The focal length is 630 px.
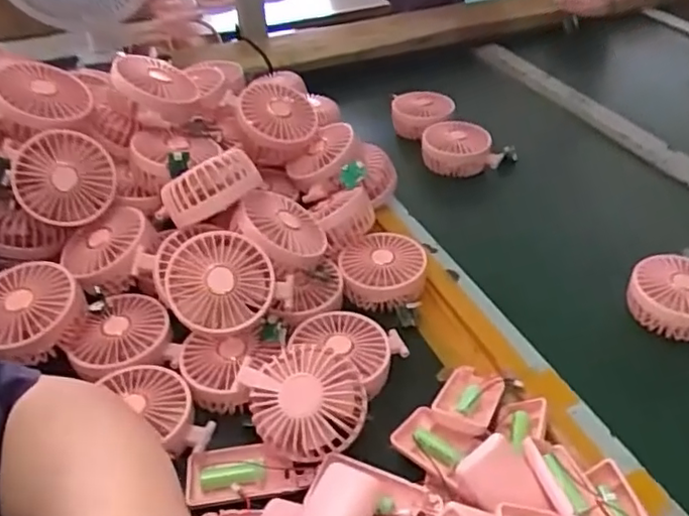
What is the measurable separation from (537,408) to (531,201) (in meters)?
0.473

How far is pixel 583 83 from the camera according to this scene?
127.5 centimetres

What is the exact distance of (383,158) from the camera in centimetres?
74.0

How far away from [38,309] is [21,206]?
0.122m

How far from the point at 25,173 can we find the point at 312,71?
0.556 metres

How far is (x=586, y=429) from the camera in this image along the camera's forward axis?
512 mm

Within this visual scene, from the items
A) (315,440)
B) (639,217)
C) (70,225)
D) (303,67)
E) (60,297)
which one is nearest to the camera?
(315,440)

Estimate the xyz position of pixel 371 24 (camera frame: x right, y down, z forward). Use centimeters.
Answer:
(4.8, -40.7, 109.7)

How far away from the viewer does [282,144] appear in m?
0.683

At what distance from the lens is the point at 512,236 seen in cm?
94.1

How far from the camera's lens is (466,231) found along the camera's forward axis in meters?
0.947

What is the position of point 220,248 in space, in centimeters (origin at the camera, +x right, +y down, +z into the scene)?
(-10.9, -0.8, 56.0)

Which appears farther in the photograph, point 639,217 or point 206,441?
point 639,217

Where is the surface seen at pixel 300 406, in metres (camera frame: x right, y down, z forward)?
(-0.033, 0.110, 0.466)

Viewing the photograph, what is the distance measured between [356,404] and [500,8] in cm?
89.8

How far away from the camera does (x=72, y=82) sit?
64.2 cm

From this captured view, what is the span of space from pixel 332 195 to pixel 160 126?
189mm

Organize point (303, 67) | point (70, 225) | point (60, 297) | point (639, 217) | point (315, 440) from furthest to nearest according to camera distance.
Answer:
point (303, 67) → point (639, 217) → point (70, 225) → point (60, 297) → point (315, 440)

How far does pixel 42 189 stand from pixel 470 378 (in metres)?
0.425

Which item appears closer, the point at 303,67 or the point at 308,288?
the point at 308,288

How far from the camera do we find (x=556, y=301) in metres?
0.935

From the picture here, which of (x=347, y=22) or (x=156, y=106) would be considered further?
(x=347, y=22)

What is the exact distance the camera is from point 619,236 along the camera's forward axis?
87.0 cm
